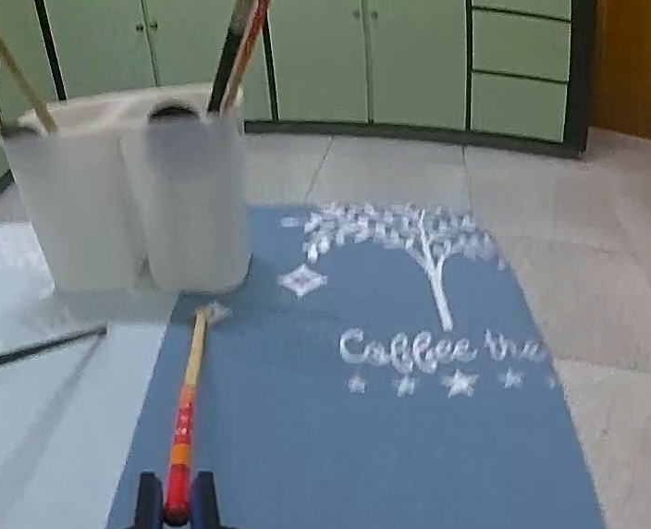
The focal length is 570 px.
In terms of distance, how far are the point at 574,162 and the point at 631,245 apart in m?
0.600

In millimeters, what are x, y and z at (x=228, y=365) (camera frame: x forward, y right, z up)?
(308, -53, -56)

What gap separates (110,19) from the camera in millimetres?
2021

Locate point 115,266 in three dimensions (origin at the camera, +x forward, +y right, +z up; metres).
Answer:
(0.364, -0.141, 0.000)

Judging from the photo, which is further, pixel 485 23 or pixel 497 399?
pixel 485 23

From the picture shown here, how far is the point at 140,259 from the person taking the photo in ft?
1.248

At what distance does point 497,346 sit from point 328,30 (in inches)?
73.00

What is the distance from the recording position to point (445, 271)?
15.29 inches

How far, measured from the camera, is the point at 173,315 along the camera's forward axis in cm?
34.5

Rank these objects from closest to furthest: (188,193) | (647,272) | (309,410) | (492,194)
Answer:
(309,410)
(188,193)
(647,272)
(492,194)

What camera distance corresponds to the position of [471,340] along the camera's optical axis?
327mm

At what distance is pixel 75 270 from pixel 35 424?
128 millimetres

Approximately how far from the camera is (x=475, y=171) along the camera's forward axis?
6.143 ft

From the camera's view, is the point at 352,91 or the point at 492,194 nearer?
the point at 492,194

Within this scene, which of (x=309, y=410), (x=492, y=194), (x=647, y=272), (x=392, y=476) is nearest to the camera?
(x=392, y=476)

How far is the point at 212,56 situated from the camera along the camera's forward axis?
6.773 ft

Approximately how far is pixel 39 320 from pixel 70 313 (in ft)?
0.075

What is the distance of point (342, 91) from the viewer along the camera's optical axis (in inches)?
81.40

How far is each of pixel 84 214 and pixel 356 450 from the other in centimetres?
22.1

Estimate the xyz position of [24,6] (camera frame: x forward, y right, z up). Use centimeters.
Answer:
(191.6, -113.2, 111.2)

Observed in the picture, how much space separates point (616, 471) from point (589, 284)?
1.892ft

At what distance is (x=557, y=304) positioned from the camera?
124.6 cm
